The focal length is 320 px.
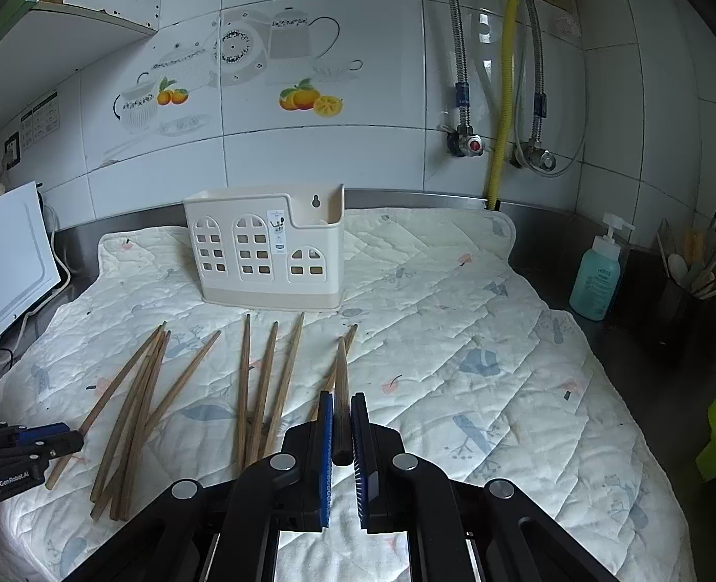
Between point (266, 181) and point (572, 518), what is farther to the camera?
point (266, 181)

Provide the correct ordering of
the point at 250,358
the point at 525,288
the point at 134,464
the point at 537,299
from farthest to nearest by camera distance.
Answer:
the point at 525,288 → the point at 537,299 → the point at 250,358 → the point at 134,464

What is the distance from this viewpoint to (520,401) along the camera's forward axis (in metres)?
0.24

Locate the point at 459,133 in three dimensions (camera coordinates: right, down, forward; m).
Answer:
(0.160, -0.246, 0.430)

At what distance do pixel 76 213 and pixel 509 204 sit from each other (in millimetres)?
879

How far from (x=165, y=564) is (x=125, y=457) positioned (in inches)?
8.73

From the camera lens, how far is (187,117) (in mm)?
424

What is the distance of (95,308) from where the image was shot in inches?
14.66

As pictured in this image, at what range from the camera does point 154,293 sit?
0.41 metres

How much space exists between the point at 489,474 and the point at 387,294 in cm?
26.7

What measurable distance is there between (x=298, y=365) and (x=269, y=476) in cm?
22.8

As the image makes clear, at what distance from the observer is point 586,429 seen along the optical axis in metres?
0.21

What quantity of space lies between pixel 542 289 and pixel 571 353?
194 mm

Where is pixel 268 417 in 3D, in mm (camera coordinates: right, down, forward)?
(-71, 100, 229)

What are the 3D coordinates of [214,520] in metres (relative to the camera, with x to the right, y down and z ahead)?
(-0.033, 0.053, 0.053)

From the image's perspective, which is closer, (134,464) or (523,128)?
(134,464)

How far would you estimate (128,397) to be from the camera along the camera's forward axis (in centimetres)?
22.8

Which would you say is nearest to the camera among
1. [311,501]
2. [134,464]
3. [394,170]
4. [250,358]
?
[311,501]

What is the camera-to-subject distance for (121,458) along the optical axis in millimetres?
172

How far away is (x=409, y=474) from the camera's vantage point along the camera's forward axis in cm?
6.5

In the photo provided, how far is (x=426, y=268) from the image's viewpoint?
0.49m

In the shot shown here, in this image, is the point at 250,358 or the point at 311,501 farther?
the point at 250,358

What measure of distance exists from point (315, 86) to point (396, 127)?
5.74 inches
